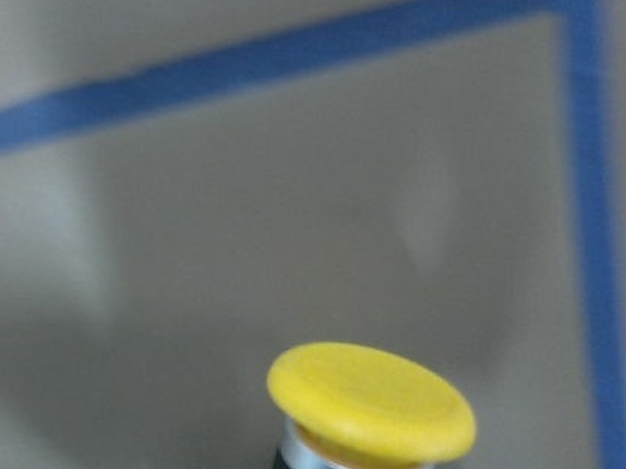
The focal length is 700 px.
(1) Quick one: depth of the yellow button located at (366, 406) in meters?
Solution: It's 0.135 metres away.
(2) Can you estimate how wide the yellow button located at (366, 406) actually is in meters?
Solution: Looks like 0.042 metres.
